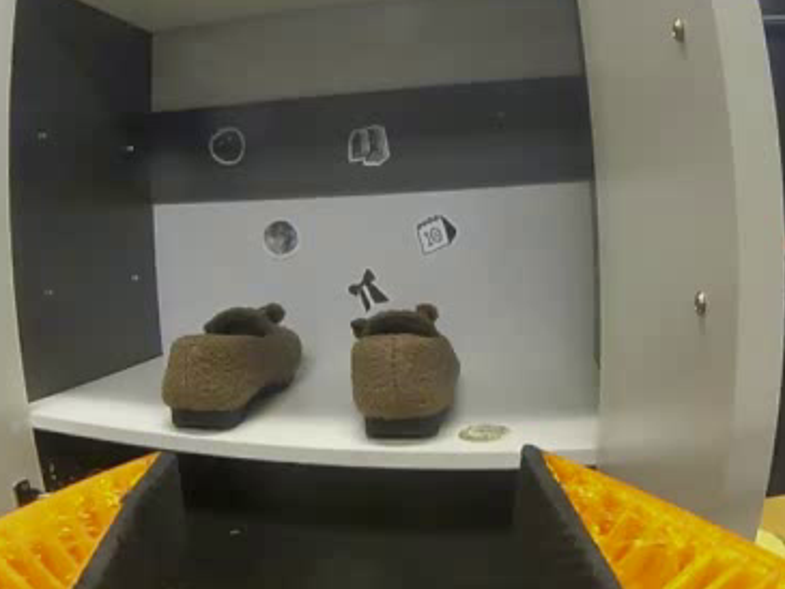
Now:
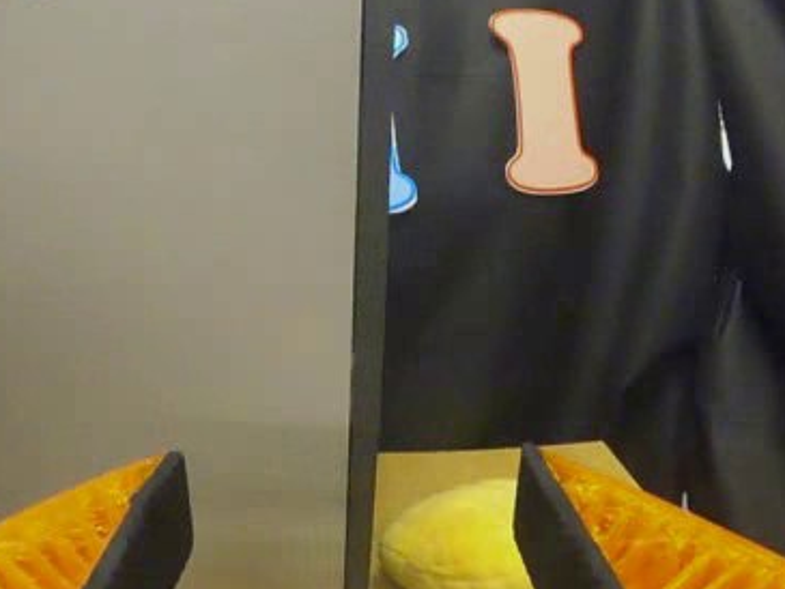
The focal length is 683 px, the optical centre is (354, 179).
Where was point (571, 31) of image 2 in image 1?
hidden
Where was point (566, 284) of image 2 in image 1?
hidden
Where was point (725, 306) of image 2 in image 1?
out of view
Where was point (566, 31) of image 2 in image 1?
hidden
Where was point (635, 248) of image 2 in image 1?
out of view
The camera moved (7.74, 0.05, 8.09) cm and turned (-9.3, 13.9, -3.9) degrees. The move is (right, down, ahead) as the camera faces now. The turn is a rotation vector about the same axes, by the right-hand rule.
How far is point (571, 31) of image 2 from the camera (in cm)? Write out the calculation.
Match in image 1: hidden, so can't triangulate
Estimated depth ≈ 100.4 cm
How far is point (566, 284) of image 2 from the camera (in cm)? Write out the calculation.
Match in image 1: hidden, so can't triangulate
Estimated depth ≈ 99.2 cm
